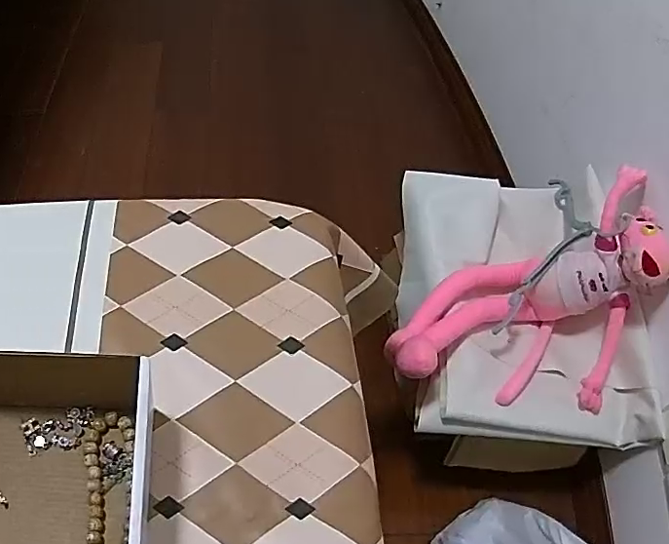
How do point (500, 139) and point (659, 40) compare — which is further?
point (500, 139)

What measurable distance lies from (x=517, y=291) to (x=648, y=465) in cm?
30.5

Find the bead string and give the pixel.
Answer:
(100,488)

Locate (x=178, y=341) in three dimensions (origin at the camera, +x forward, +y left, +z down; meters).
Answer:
(0.408, 0.109, 0.048)

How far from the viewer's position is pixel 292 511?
35.0 cm

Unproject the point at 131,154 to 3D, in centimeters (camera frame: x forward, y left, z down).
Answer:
(115.0, 39.4, -24.7)

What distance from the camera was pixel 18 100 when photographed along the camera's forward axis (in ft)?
3.95

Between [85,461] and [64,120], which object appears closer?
[85,461]

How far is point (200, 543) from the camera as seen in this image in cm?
32.5

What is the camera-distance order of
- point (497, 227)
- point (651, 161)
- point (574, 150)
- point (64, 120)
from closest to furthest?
point (651, 161), point (497, 227), point (574, 150), point (64, 120)

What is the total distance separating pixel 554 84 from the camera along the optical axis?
3.381ft

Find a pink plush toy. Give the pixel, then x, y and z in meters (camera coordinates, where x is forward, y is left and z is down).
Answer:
[551,298], at (0.797, -0.302, 0.025)

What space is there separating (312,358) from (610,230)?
536mm

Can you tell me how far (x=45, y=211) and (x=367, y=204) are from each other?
798 mm

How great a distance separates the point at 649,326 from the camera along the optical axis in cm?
77.0

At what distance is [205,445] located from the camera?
36.5 centimetres

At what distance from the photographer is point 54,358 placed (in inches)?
12.23

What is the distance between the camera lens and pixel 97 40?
140.2 centimetres

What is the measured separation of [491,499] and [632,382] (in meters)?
0.26
